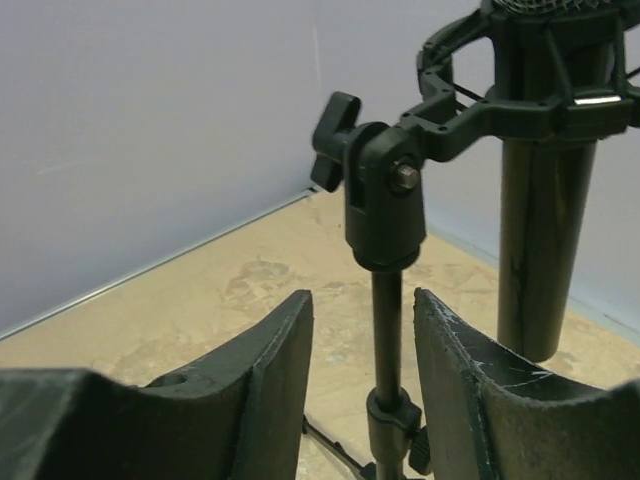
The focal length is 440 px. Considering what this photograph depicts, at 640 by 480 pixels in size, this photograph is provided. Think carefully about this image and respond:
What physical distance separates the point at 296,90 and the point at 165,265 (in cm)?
29.6

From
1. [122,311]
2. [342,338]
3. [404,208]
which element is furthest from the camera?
[122,311]

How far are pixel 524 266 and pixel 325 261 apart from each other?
0.328 metres

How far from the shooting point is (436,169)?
0.524m

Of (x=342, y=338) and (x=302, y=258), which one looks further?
(x=302, y=258)

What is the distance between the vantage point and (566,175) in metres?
0.159

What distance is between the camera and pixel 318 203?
24.10 inches

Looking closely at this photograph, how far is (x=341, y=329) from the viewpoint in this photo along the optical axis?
42.1 cm

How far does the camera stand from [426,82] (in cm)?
13.5

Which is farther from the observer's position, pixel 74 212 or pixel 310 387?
pixel 74 212

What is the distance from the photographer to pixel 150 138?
0.532m

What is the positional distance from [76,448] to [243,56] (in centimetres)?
57.8

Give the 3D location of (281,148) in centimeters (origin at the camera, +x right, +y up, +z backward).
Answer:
(-5.5, 13.3, -64.6)

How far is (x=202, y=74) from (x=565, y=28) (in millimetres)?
486

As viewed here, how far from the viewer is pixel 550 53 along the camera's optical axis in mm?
120

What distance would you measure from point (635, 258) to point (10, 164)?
60.9 centimetres

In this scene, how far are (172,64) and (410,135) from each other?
1.551 feet

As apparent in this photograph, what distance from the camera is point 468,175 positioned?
0.485 m

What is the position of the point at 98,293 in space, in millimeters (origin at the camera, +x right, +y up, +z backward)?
(-251, -61, -521)

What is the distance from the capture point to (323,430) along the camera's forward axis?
1.114 ft

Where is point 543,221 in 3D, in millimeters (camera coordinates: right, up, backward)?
(94, 8, -173)

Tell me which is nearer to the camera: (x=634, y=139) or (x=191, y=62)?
(x=634, y=139)

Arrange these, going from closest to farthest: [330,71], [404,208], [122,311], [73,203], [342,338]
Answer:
1. [404,208]
2. [342,338]
3. [122,311]
4. [73,203]
5. [330,71]
